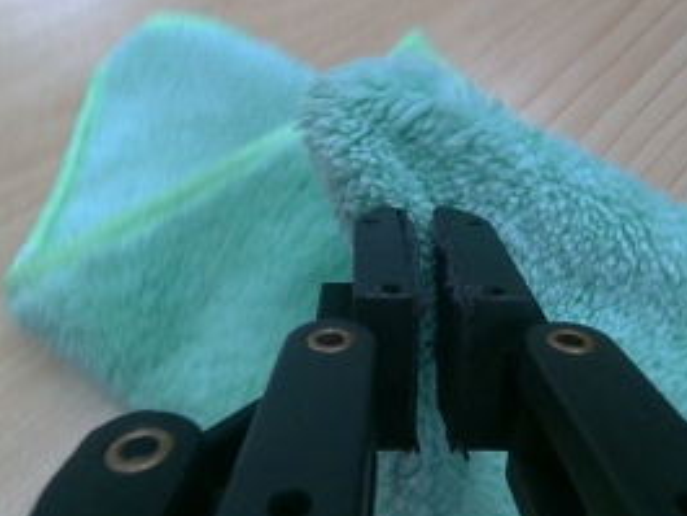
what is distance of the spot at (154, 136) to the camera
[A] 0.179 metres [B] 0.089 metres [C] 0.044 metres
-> A
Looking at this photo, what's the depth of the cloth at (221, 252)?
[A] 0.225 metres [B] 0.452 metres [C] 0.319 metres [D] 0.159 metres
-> D
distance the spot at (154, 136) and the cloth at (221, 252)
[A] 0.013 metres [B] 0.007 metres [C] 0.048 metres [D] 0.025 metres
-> C
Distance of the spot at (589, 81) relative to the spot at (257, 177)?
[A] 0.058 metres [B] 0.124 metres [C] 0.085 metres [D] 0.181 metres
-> B
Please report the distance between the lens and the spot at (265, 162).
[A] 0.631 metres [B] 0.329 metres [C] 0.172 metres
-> C
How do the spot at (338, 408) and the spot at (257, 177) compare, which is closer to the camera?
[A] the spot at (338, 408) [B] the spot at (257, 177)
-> A
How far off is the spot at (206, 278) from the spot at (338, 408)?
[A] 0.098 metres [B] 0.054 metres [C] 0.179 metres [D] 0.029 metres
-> A
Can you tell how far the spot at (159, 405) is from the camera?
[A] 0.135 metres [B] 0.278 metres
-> A
